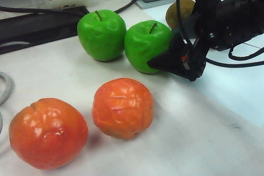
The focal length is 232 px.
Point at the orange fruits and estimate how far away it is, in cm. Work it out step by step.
Position in the image: (48, 132)
Opposite edges: (23, 109), (73, 158)
Apparent span = sqrt((73 - 23)^2 + (158 - 109)^2) = 70 px
True span ≈ 7.2 cm
Distance from the camera = focal length * true span / apparent span = 232 * 7.2 / 70 = 23.9 cm
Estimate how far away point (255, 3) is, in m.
0.25
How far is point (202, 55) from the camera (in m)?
0.28
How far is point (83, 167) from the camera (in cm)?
27.8
